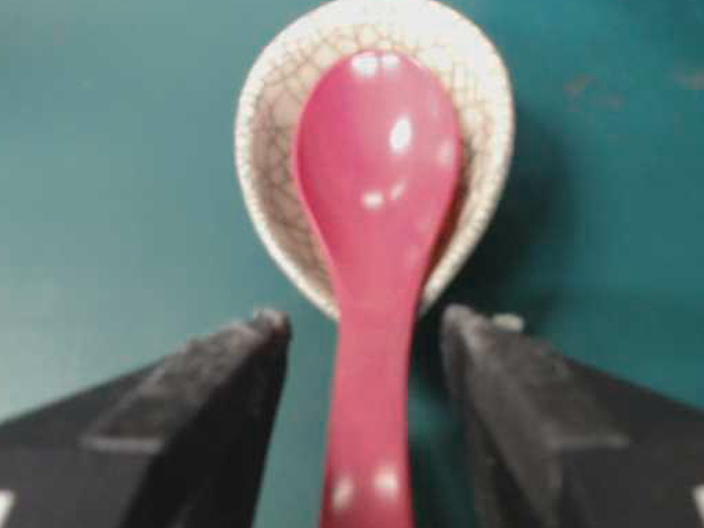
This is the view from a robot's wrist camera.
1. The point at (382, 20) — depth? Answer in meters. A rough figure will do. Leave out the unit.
0.21
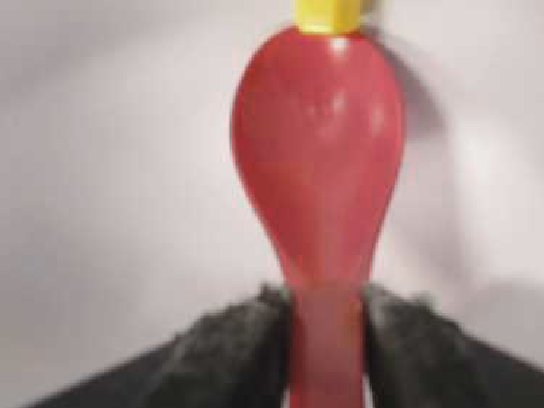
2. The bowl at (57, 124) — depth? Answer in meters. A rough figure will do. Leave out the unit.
0.22
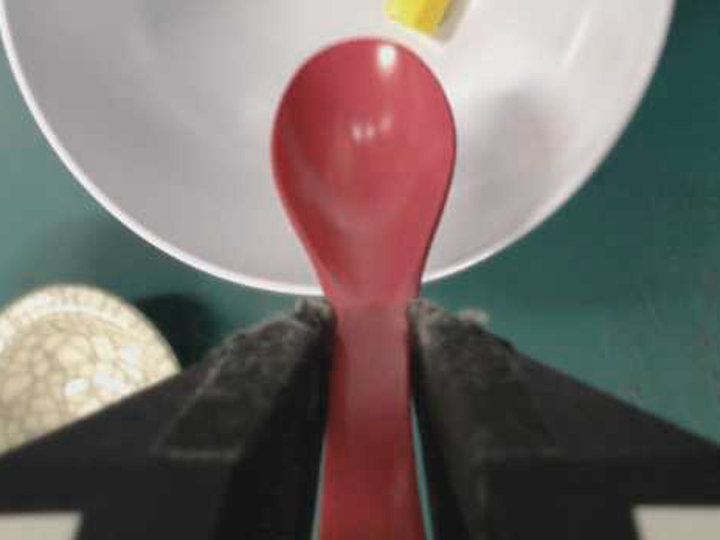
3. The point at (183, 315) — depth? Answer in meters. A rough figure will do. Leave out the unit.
0.30
